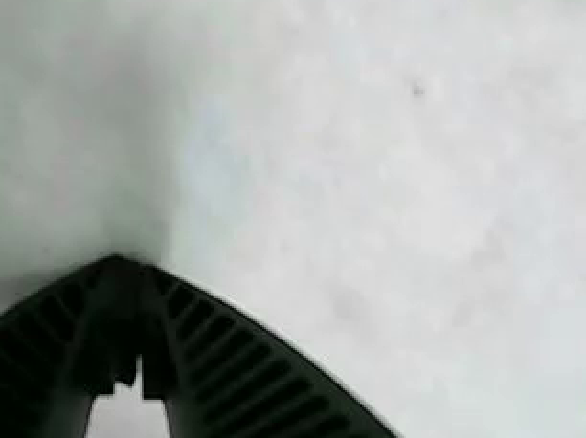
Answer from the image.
camera-to-point [336, 60] distance:
9.7cm
depth reading for point [215, 196]:
10.7cm
distance camera to point [399, 176]:
11.0cm
